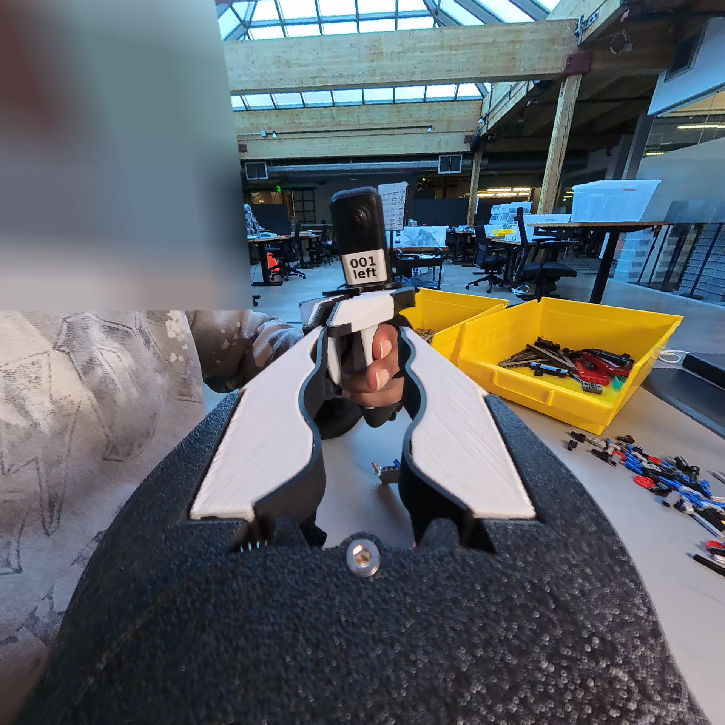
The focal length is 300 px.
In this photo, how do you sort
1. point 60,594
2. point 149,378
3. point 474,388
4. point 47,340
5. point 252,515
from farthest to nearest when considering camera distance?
point 149,378 → point 47,340 → point 60,594 → point 474,388 → point 252,515

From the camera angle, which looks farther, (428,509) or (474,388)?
(474,388)

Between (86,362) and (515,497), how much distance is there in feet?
0.919

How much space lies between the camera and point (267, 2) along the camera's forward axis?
15.310 ft

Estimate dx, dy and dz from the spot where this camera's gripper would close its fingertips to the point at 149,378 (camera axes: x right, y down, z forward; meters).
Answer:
(-0.188, 0.029, 0.116)

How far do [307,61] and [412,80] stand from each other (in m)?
1.493

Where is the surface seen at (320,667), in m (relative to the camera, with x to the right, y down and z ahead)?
(-0.006, 0.041, 0.041)

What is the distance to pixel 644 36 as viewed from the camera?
3996 millimetres

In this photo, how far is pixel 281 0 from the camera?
15.224 feet

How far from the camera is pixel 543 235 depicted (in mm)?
3578

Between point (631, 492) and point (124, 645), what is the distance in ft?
1.311

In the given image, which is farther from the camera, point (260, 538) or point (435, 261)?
point (435, 261)

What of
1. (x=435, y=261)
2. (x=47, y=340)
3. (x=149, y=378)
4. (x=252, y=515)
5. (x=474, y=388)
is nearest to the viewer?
(x=252, y=515)

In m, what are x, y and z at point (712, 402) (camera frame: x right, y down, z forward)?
(0.504, 0.058, 0.438)

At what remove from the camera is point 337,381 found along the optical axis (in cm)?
22.0

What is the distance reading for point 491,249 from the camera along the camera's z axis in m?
4.400

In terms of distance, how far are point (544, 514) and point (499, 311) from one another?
571 mm

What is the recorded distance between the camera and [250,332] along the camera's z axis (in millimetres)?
425

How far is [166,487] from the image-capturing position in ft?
0.220

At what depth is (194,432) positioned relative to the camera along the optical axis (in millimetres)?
81

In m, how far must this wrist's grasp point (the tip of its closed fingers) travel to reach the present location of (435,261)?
2.755

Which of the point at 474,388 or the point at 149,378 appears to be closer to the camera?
the point at 474,388

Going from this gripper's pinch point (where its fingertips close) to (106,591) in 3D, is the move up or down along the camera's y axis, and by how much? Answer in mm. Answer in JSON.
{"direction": "down", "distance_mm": 53}

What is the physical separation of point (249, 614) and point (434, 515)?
41 mm

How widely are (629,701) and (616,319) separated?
2.186ft

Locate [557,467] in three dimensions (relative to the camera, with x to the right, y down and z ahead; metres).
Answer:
(0.046, 0.025, 0.072)

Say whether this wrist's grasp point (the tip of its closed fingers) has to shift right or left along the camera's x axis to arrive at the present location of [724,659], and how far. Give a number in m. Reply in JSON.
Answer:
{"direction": "right", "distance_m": 0.217}
